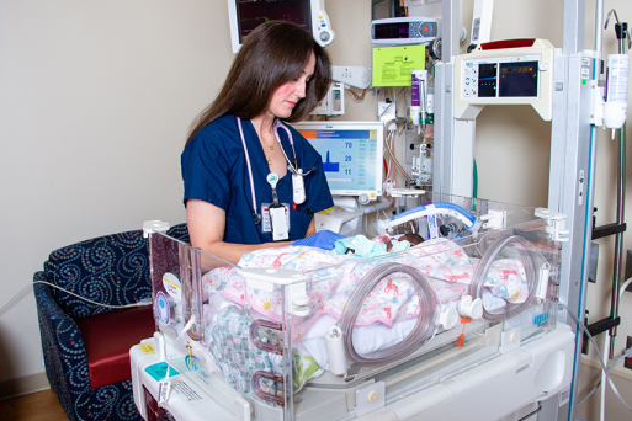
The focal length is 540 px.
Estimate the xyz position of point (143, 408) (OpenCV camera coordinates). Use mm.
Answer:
(-397, 455, 1240)

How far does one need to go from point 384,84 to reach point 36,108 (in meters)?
1.70

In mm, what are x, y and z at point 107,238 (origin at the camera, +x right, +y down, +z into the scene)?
(-1017, 135, 2624)

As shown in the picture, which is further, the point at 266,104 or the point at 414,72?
the point at 414,72

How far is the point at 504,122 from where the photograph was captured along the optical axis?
7.98 ft

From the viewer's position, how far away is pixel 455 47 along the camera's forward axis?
1906 millimetres

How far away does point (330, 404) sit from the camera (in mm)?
926

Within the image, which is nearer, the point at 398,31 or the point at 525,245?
the point at 525,245

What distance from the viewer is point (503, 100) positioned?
67.1 inches

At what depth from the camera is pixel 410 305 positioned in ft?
3.30

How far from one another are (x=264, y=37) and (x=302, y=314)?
0.96 m

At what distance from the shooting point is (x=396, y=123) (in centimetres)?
306

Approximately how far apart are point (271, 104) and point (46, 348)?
1.72 meters

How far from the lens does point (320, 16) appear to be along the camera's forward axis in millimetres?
2554

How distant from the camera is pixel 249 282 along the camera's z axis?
2.83 feet

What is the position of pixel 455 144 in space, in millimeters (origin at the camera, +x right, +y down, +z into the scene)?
(509, -241, 1956)

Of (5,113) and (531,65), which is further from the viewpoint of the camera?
(5,113)

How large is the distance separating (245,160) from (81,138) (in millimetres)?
1570

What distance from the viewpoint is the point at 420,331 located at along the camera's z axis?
1011 millimetres

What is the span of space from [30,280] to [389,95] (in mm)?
2153

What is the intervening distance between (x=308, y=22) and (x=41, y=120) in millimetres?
1394

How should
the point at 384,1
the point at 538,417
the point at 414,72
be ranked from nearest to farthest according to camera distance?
the point at 538,417 < the point at 414,72 < the point at 384,1

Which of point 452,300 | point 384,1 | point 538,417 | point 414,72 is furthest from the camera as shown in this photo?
point 384,1
